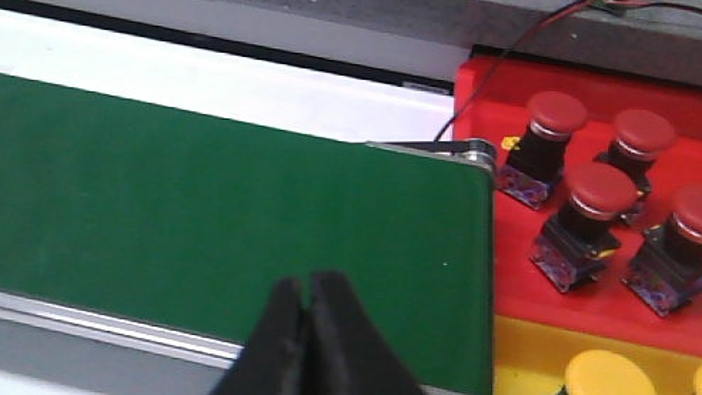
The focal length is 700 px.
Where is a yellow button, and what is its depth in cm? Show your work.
Position in the image: (609, 391)
Opposite edges: (567, 392), (655, 392)
Size in the image = 655 - 567 = 88 px
Physical size ≈ 3.7 cm
Depth = focal length · physical size / size in the image = 700 · 3.7 / 88 = 29.4 cm
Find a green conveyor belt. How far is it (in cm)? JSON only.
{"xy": [104, 204], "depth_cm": 36.8}
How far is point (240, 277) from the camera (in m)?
0.339
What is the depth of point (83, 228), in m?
0.354
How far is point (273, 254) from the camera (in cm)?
35.2
